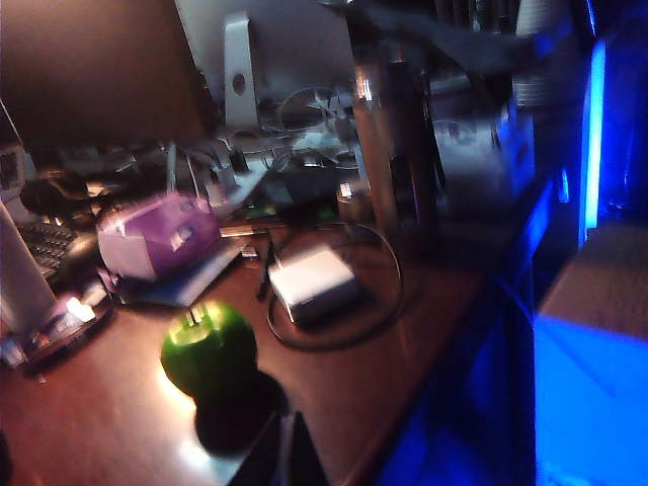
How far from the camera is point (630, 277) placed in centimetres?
38.6

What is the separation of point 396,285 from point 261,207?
0.358 metres

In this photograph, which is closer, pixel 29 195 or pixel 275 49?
pixel 29 195

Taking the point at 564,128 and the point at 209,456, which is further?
the point at 564,128

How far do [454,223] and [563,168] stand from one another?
229 mm

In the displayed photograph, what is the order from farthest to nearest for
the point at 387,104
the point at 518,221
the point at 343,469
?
the point at 518,221 → the point at 387,104 → the point at 343,469

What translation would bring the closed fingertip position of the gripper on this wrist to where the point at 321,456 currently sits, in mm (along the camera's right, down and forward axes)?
(3, 117, 237)

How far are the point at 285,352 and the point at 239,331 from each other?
74mm

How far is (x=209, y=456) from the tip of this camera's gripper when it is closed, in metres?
0.302

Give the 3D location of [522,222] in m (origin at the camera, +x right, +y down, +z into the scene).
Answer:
(0.236, -0.024, 0.565)

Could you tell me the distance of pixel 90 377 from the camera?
483mm

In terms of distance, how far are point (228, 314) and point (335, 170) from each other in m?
0.449

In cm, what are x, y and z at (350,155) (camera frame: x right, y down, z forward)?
(4.2, -17.1, 91.1)

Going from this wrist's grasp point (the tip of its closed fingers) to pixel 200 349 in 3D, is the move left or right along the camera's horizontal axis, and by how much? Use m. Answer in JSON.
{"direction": "left", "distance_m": 0.094}

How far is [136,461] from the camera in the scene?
36.9 centimetres

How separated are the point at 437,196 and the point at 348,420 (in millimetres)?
305

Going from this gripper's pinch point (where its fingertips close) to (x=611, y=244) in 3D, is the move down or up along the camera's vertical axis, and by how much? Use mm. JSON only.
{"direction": "up", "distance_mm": 34}

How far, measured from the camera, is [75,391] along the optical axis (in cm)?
46.7

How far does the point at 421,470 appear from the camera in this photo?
37.0cm

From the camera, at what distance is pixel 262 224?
2.420 ft

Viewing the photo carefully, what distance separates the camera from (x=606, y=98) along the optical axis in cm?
63.7

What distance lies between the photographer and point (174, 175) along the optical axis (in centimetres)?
97.6

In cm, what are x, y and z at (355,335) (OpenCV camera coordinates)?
(2.5, 9.0, 44.2)

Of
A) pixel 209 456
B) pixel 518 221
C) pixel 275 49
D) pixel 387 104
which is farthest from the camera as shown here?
pixel 275 49

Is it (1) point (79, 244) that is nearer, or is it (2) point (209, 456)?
(2) point (209, 456)

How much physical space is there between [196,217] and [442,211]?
0.341 metres

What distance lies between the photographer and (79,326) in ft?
1.887
